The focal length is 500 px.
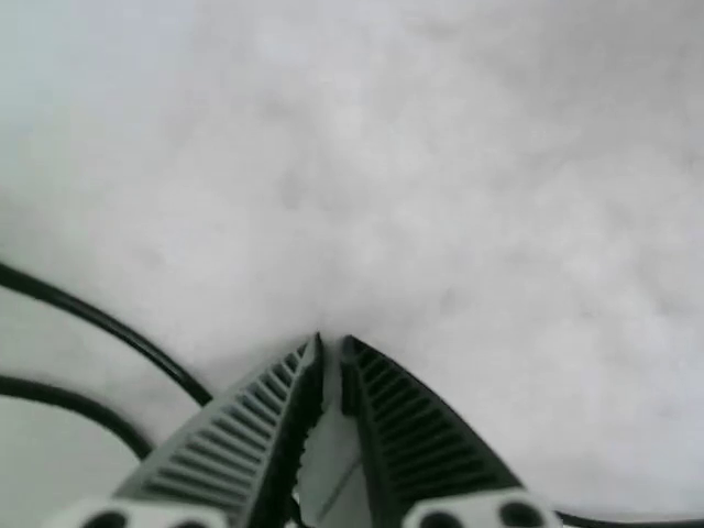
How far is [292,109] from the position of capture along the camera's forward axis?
120mm

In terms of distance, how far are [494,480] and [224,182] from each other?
8.8 centimetres

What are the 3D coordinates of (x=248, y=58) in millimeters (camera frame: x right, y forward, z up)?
(-21, 114, 46)

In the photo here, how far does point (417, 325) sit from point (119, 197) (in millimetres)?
88

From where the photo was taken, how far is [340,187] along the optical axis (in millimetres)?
128

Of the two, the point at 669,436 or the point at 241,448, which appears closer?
the point at 241,448

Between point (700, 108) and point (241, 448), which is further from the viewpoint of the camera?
point (700, 108)

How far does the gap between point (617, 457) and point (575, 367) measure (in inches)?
1.76

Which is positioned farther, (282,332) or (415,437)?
(282,332)

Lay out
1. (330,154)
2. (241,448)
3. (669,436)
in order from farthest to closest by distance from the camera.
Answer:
(669,436)
(330,154)
(241,448)

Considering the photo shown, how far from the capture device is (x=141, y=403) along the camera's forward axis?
0.145 metres

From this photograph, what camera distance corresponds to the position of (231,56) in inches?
4.48

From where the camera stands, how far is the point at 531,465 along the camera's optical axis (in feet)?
0.562

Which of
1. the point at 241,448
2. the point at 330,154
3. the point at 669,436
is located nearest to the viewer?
the point at 241,448

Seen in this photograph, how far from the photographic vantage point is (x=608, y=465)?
0.576 ft

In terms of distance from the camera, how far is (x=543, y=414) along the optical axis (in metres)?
0.163

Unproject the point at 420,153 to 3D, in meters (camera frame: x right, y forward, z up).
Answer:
(0.020, 0.127, 0.027)

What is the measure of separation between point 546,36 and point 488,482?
0.099 m

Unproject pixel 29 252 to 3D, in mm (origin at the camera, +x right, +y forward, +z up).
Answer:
(-79, 126, 2)

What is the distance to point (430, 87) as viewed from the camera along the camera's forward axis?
12.1 centimetres

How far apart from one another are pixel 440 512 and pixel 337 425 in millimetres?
73

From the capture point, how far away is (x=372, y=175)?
128 millimetres

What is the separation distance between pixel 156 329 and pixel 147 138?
0.052 meters
